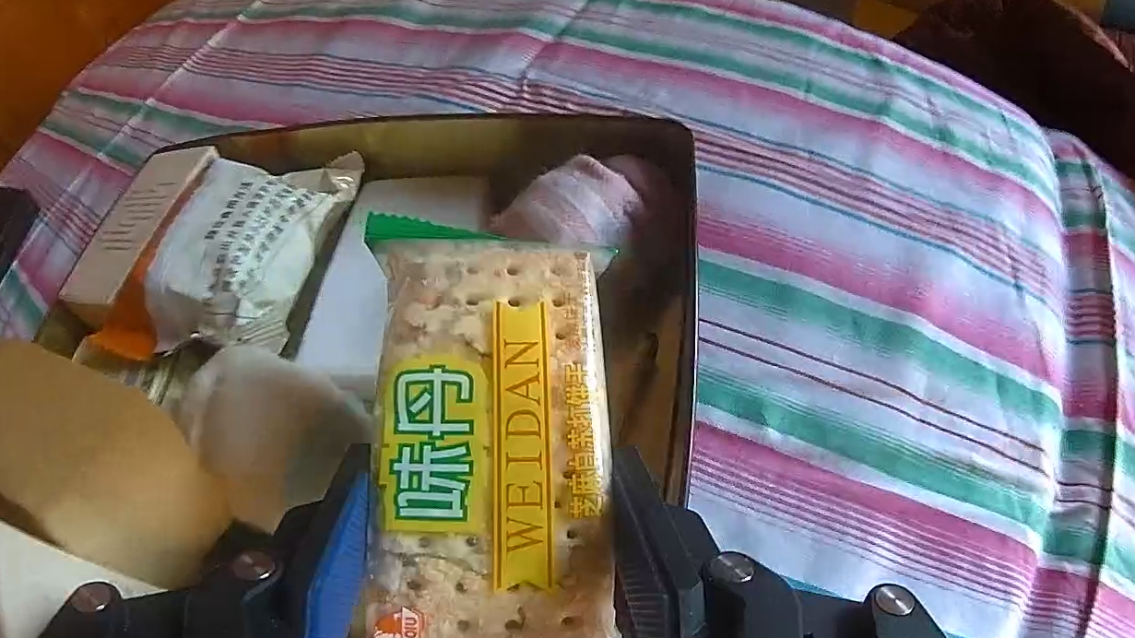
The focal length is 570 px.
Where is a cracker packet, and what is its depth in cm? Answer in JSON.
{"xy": [490, 587], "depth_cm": 9.4}
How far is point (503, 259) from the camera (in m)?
0.123
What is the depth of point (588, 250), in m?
0.124
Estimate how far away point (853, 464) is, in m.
0.154
